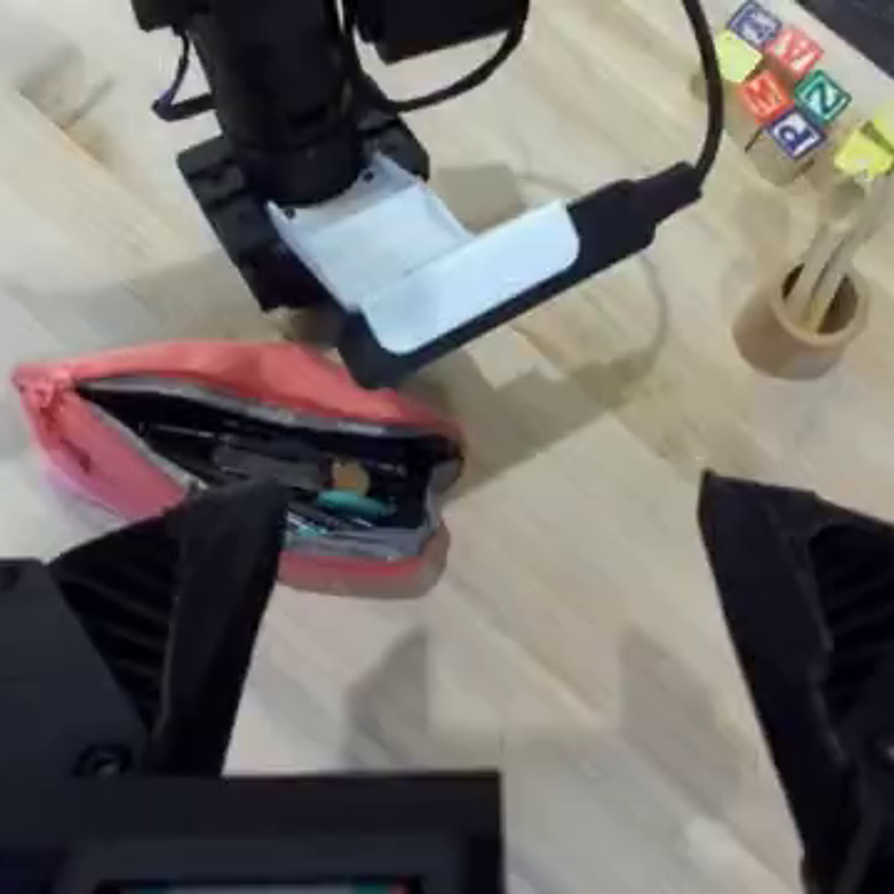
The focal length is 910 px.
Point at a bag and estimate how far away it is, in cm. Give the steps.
Pixel: (165, 420)
Endpoints: (45, 363), (443, 525)
Apparent size = √((443 − 45)² + (525 − 363)²) = 430 px
Actual size ≈ 20.6 cm
Distance from the camera = focal length × actual size ÷ apparent size = 910 × 20.6 ÷ 430 = 43.6 cm
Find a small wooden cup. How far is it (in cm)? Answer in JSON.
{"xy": [788, 351], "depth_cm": 51.8}
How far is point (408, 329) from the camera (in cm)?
31.6
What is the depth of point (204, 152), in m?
0.420
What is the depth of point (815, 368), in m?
0.537
